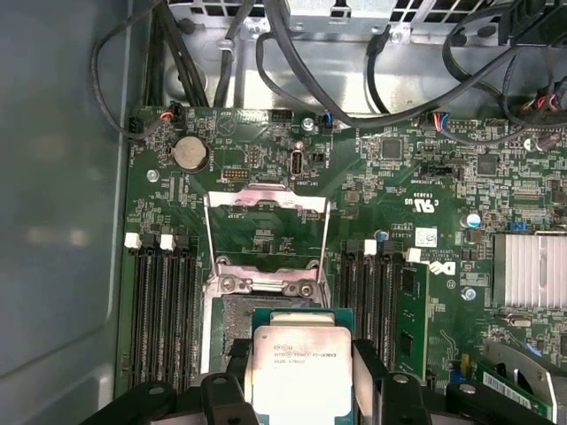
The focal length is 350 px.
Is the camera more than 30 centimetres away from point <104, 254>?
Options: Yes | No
No
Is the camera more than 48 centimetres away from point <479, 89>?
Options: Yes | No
No
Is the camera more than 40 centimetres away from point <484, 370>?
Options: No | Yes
No
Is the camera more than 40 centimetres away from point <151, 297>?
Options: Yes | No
No
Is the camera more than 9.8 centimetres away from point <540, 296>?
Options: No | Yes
Yes
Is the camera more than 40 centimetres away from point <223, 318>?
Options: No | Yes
No
